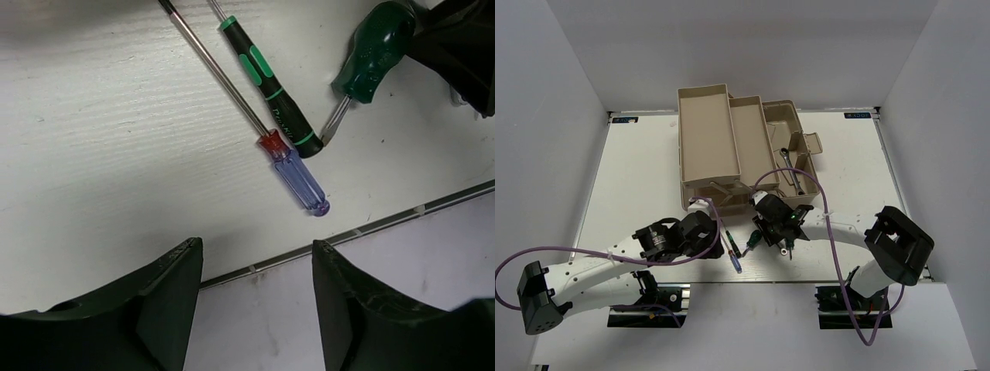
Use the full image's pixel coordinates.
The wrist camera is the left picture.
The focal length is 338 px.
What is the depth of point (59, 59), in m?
0.176
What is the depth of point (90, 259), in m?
0.216
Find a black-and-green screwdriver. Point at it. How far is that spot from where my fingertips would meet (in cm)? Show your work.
Where the fingertips would meet: at (255, 247), depth ≈ 14.9 cm
Black-and-green screwdriver: at (270, 90), depth ≈ 20.8 cm
Forward = object depth − fingertip depth = 20.8 − 14.9 = 5.9 cm
Right of the fingertips ≈ 0.7 cm
Down from the fingertips ≈ -9.0 cm
Distance = √(forward² + right² + down²) = √(5.9² + 0.7² + (-9.0)²) = 10.8 cm
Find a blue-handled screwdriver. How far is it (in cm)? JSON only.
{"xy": [300, 180], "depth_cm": 23.6}
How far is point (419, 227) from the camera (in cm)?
30.3
